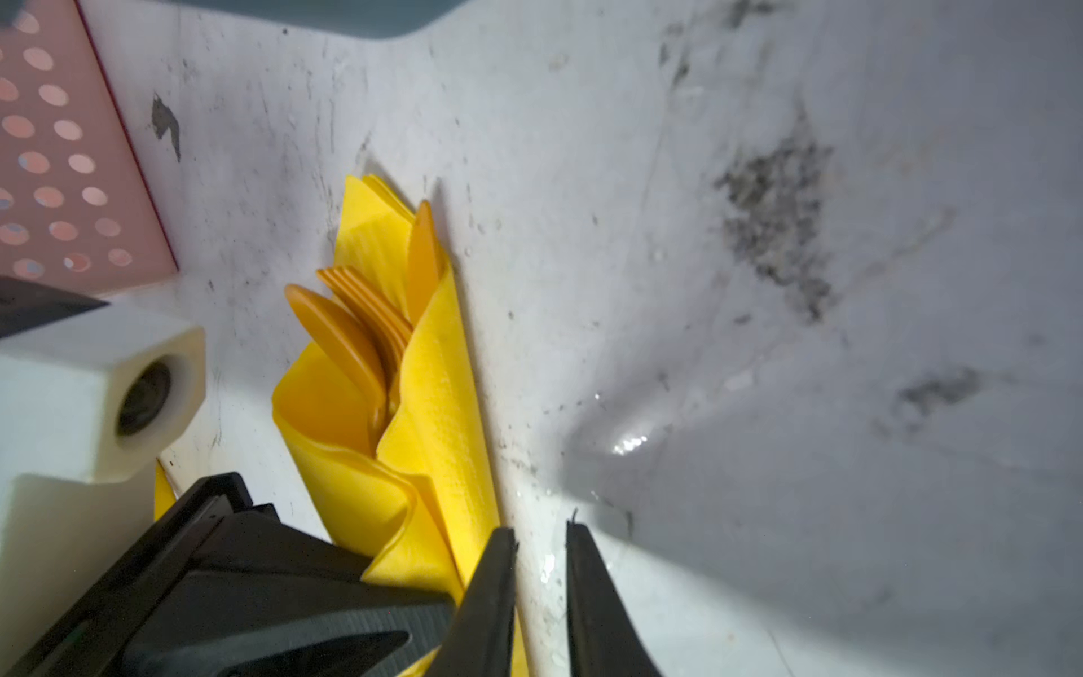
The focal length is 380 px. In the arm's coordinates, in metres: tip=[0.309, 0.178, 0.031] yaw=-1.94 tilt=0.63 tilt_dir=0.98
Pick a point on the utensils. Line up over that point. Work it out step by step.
Utensils: at (375, 329)
Spot straight below the gripper: (560, 506)
Error right in the image ≈ -0.061 m
Error up in the image ≈ 0.040 m
Image right, in the arm's axes = (cos(yaw), sin(yaw)) = (cos(-1.94), sin(-1.94)) = (-0.361, -0.933)
Image up, in the arm's axes = (-sin(yaw), cos(yaw)) = (0.933, -0.361)
Move = error right × image right + error up × image up = -0.061 × (-0.361, -0.933) + 0.040 × (0.933, -0.361) = (0.059, 0.042) m
New position = tip + move = (0.309, 0.178) + (0.059, 0.042) = (0.368, 0.220) m
Length of the move = √(0.059² + 0.042²) = 0.072 m
Lined up before the move (within 0.02 m)? 0.072 ≥ 0.02, so no
